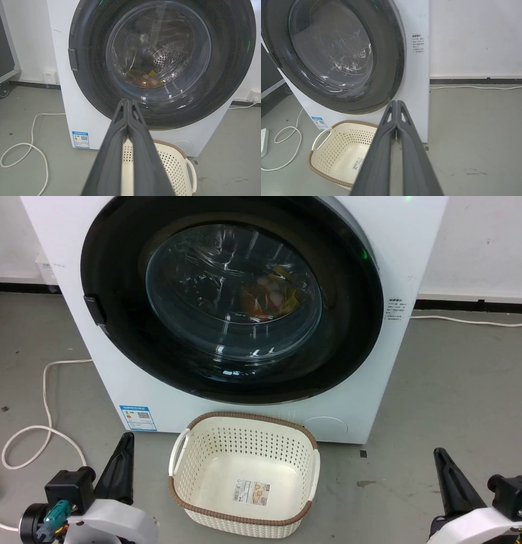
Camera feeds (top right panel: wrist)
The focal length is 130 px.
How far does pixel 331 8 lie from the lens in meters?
0.373

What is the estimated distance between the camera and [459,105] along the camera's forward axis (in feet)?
2.643

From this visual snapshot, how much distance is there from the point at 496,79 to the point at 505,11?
405 millimetres

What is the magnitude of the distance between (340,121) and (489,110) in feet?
2.604

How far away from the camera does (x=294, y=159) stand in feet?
2.242

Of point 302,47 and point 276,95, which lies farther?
point 276,95

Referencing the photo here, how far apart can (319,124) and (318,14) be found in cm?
55.1

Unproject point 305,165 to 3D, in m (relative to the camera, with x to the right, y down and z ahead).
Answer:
(-0.419, 0.332, 0.642)

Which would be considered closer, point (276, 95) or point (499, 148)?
point (499, 148)

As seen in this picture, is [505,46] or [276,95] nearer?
[505,46]

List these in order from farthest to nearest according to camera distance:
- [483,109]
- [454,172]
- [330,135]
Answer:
[483,109], [330,135], [454,172]

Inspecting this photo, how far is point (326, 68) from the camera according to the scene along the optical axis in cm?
52.9

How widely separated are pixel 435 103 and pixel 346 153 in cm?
59.1

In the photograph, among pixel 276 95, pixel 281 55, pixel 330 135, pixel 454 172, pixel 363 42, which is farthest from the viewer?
pixel 276 95

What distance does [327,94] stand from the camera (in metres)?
0.515

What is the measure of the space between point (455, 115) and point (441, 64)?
1.200ft

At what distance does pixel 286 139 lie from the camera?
809mm

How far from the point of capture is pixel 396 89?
39.1 cm

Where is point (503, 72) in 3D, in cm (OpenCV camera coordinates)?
(72.5, -16.7, 83.4)

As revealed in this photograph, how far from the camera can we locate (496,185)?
18.17 inches

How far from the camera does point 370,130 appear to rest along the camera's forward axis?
606 millimetres

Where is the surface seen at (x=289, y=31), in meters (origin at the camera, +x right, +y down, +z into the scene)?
(-0.341, -0.220, 0.431)

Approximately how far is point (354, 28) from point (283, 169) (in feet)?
2.447
